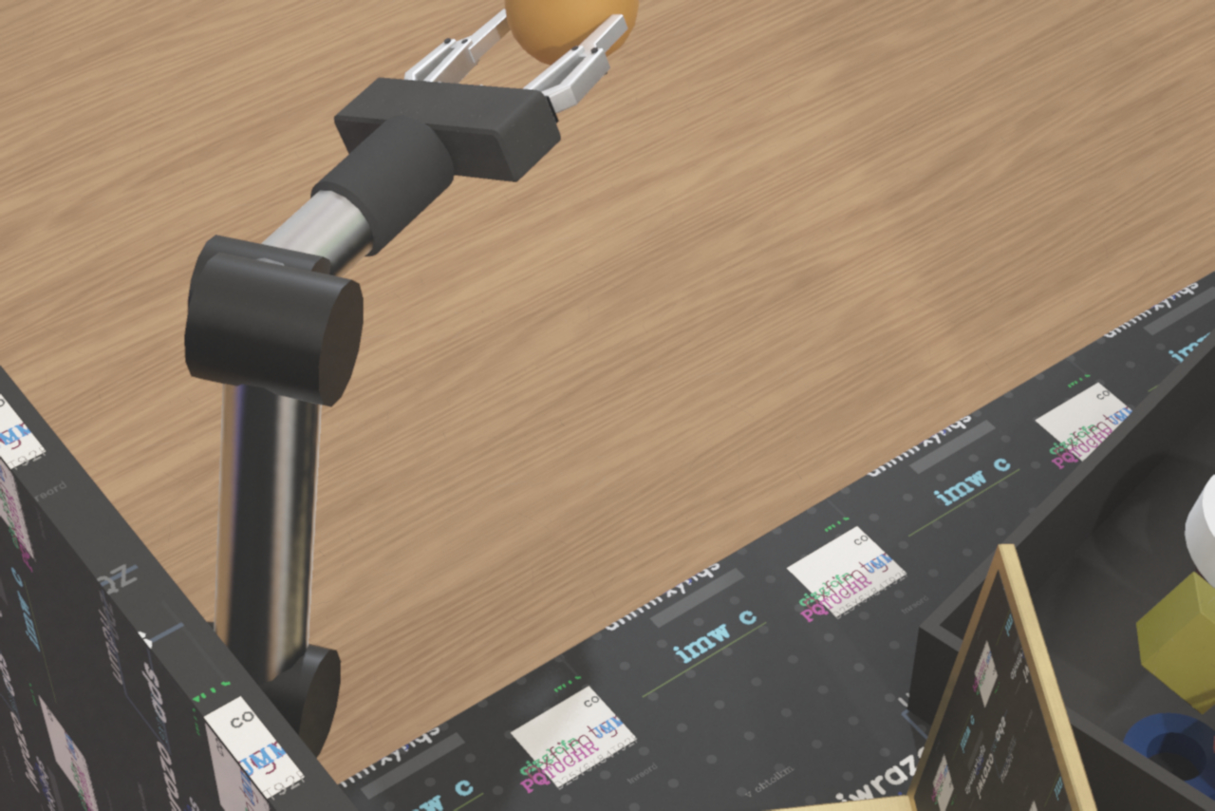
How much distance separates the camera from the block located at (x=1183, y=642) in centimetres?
About 135 cm.
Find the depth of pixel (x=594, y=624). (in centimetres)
Close to 255 cm.
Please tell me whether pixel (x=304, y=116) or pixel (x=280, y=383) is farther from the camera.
Pixel (x=304, y=116), by depth.
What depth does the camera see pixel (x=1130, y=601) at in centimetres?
I'd say 148 cm.
